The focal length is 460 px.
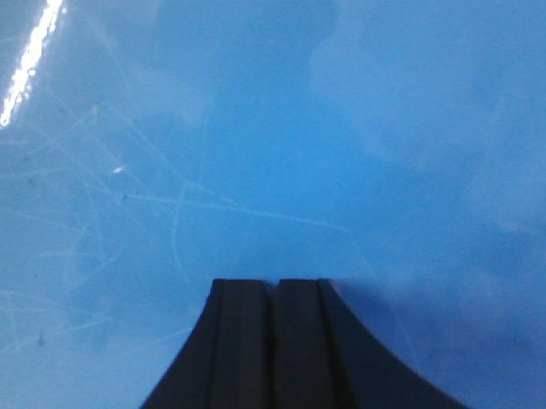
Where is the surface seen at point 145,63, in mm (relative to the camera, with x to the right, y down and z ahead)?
(-30, -34, 110)

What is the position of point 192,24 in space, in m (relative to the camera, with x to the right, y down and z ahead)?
(-0.019, -0.042, 0.107)

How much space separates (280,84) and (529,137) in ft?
0.197

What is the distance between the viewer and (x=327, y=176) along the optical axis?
0.375 ft

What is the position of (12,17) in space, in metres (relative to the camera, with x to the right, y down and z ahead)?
(-0.061, -0.044, 0.107)

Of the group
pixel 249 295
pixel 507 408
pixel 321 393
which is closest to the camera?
pixel 321 393

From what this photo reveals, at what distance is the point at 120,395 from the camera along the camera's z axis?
0.127 m

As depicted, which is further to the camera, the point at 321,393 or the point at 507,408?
the point at 507,408

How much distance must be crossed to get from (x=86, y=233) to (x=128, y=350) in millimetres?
33

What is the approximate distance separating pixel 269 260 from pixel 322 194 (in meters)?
0.022

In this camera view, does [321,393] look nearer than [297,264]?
Yes

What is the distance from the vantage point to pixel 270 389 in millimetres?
77

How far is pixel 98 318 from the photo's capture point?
123mm

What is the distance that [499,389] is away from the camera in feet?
0.406

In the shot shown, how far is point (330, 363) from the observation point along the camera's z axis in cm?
8.1

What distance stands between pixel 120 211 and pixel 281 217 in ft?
0.135

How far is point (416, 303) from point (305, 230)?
3.4cm

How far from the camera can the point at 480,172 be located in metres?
0.112

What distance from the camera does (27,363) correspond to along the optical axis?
127 mm

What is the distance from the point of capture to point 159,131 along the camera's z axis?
0.113 meters

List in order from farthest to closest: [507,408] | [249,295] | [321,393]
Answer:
[507,408] → [249,295] → [321,393]

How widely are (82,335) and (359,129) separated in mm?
90
